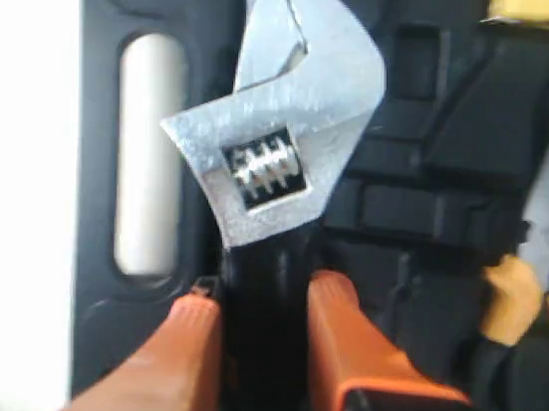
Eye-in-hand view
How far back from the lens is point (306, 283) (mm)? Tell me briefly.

The distance between the lens and point (306, 283) is 109 millimetres.

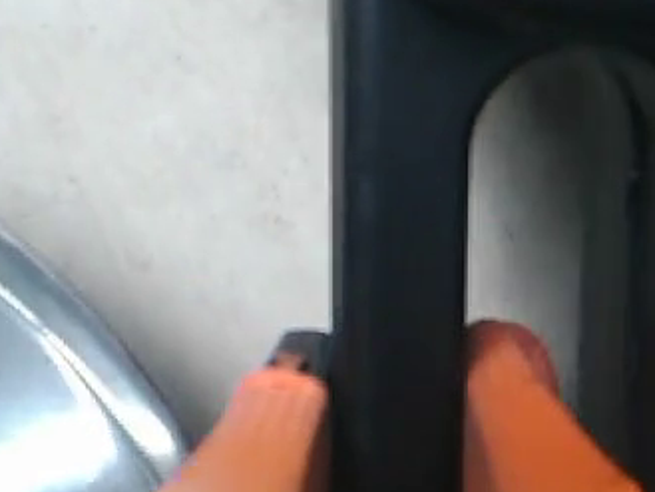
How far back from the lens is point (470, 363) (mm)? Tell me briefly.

The distance between the lens and point (470, 363) is 107 millimetres.

